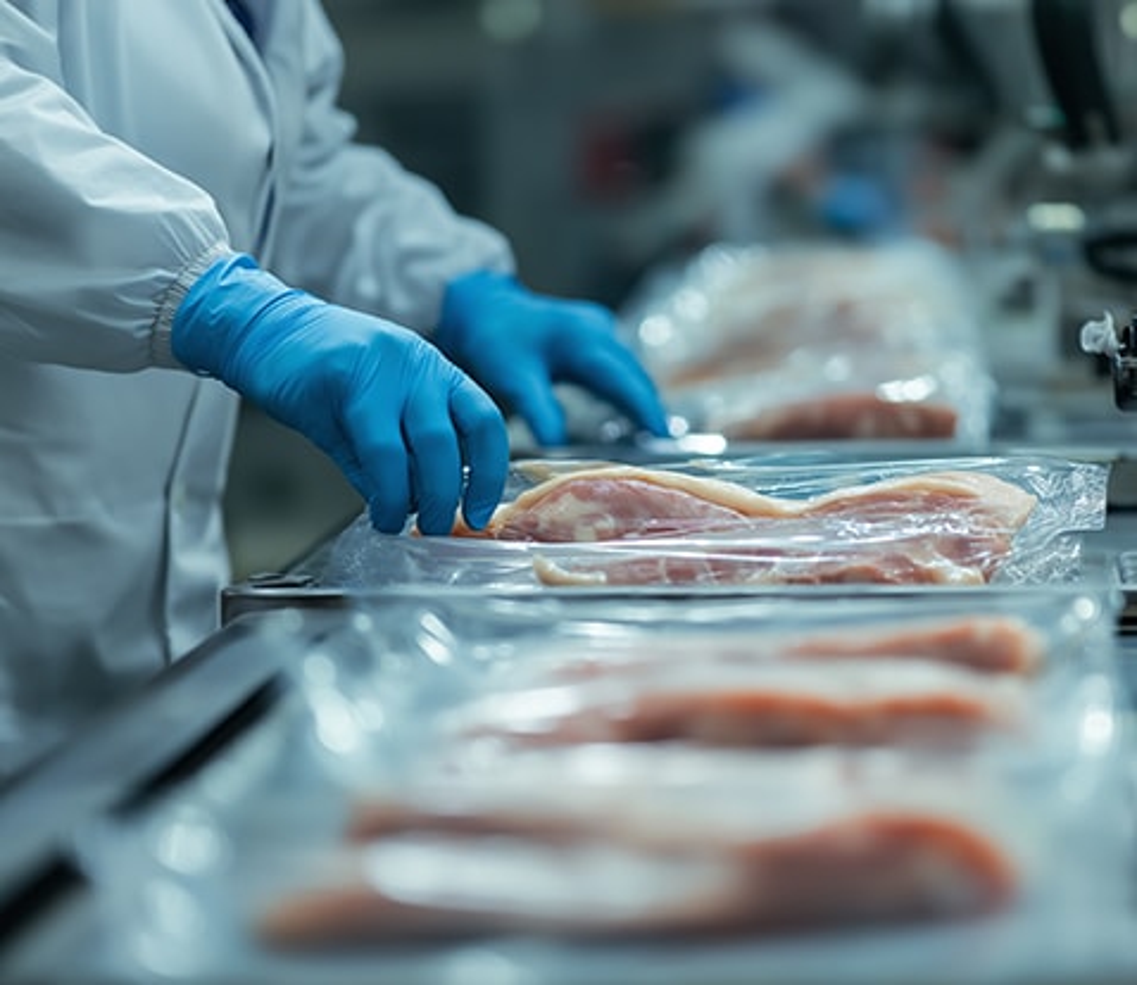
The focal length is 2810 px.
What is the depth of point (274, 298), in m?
1.42
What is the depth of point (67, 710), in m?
1.60
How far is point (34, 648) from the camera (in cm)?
158.2
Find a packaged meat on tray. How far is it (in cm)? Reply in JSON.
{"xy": [752, 529], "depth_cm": 137.5}
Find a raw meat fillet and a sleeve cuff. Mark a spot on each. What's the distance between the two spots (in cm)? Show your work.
Raw meat fillet: pixel (638, 876), depth ≈ 97.4 cm
Sleeve cuff: pixel (174, 303), depth ≈ 142.0 cm
Offset across the image ≈ 32.0 cm
Depth offset = 142.0 − 97.4 = 44.6 cm
Distance = √(offset across the image² + depth offset²) = √(32.0² + 44.6²) = 54.9 cm
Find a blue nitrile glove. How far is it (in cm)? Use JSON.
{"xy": [350, 393], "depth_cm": 138.5}
